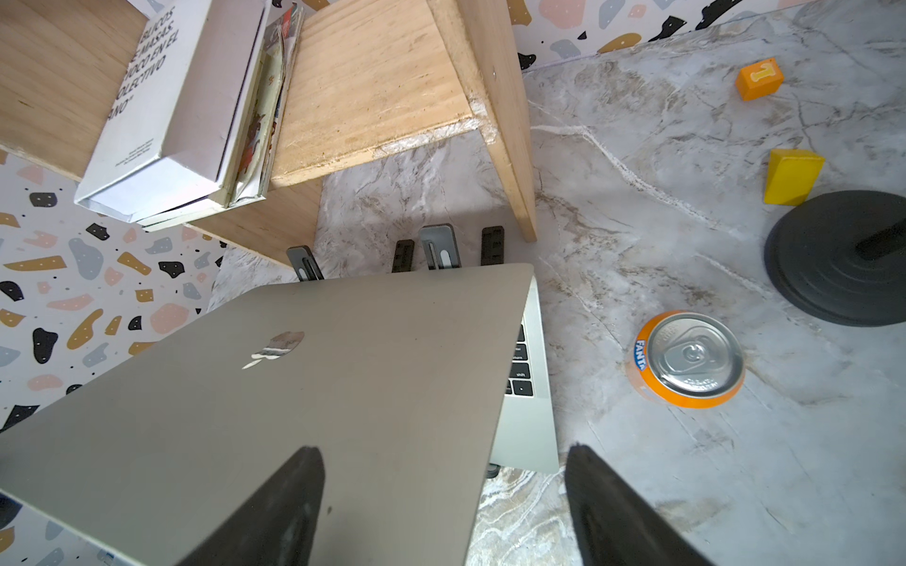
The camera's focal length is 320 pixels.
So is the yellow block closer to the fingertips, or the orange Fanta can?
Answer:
orange Fanta can
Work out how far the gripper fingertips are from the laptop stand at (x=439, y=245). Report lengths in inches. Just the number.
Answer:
7.3
